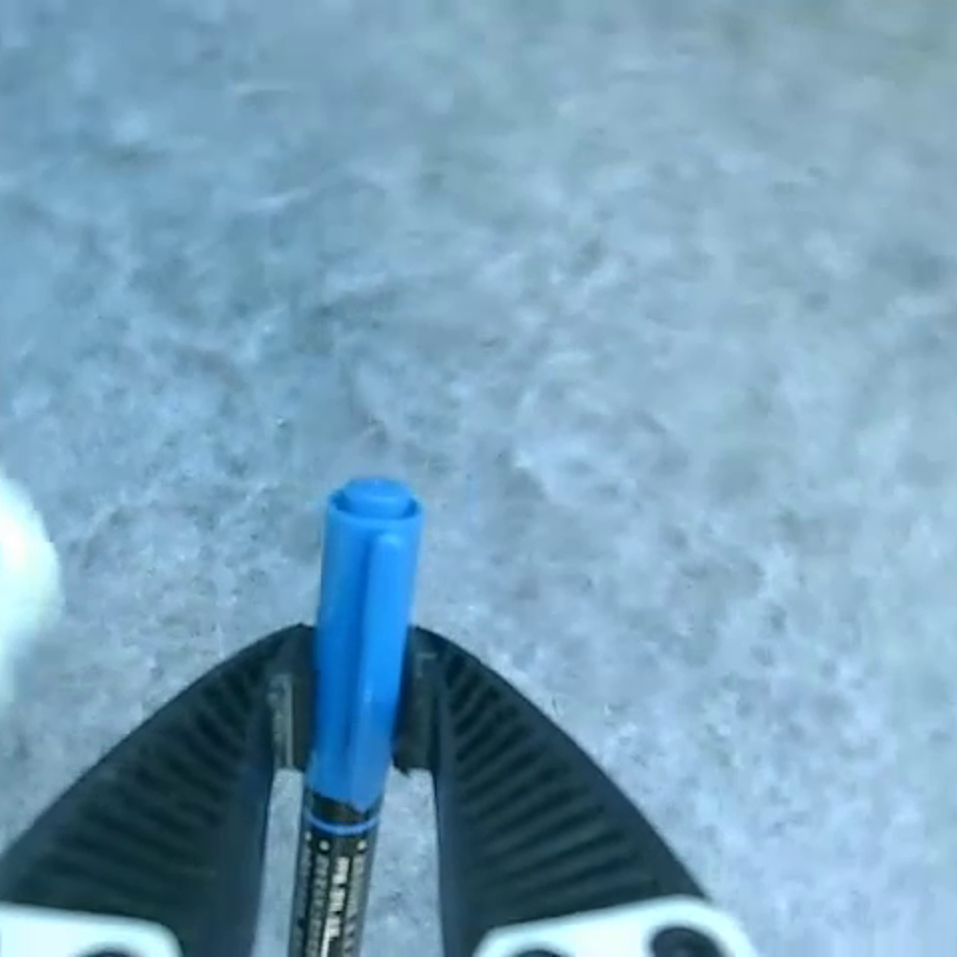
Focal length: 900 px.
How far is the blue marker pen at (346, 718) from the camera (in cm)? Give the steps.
Actual size ≈ 1.1 cm
Endpoints: (313, 715), (394, 724)
Apparent size = sqrt((394 - 313)^2 + (724 - 715)^2) = 81 px
Depth = focal length * actual size / apparent size = 900 * 1.1 / 81 = 12.2 cm
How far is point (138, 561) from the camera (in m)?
0.170
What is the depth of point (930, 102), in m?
0.151
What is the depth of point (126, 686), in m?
0.176
